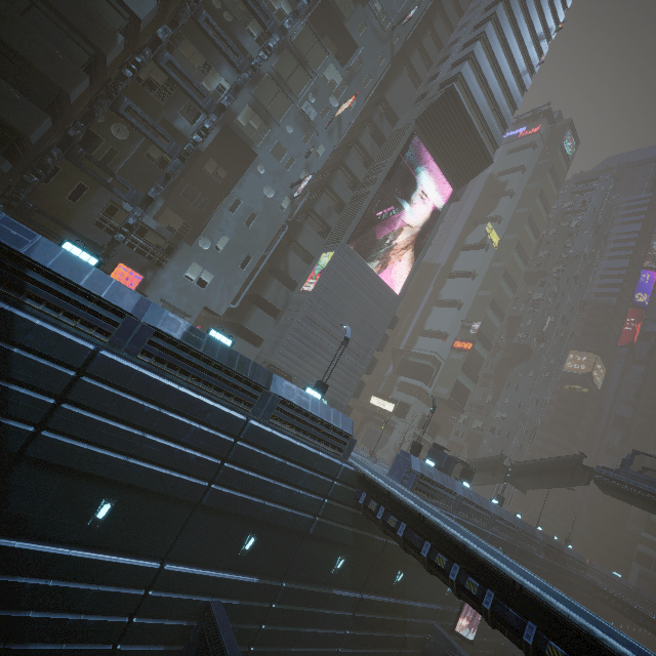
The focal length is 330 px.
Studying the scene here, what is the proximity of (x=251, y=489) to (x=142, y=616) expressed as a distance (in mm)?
5559

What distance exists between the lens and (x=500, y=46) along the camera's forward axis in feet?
112

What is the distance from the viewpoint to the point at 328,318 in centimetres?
2884

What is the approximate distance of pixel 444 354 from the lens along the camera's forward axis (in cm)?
5244

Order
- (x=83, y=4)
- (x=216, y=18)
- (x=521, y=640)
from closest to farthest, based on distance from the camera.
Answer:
(x=521, y=640)
(x=83, y=4)
(x=216, y=18)

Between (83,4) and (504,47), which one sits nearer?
(83,4)

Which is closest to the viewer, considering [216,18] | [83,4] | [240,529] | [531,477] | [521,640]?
[521,640]

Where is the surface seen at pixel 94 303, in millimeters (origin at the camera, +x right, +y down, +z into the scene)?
(-7643, -789, 10750)

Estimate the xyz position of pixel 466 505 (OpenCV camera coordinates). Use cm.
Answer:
(1065, 1363, 2514)

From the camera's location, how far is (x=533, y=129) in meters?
63.4

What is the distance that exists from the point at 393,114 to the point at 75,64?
28.5 m

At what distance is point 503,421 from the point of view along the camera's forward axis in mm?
58562

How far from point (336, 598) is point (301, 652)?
2.78 metres

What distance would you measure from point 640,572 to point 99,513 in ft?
333

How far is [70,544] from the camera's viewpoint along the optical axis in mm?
10844

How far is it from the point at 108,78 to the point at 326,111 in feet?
53.6

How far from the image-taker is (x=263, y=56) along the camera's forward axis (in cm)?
2372

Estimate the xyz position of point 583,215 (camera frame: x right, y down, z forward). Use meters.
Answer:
(54.19, -23.78, 69.50)

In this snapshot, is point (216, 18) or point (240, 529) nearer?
point (240, 529)

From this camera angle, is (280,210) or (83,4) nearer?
(83,4)

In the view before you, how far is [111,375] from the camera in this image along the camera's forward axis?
35.2ft

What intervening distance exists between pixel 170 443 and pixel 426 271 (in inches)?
2311

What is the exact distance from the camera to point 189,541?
42.4ft
